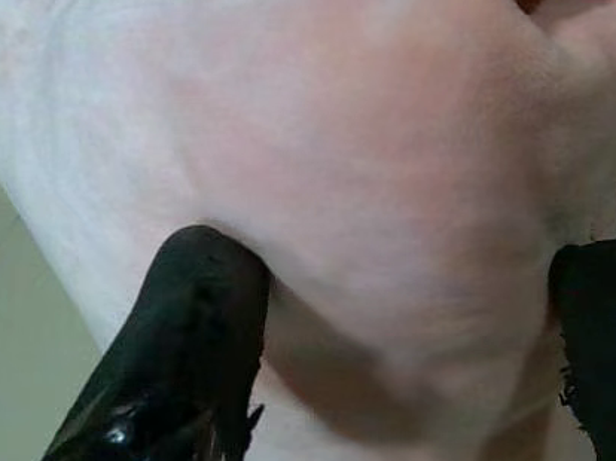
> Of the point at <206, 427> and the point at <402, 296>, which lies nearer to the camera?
point at <206, 427>
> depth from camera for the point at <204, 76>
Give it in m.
0.086
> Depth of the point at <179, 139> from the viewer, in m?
0.094
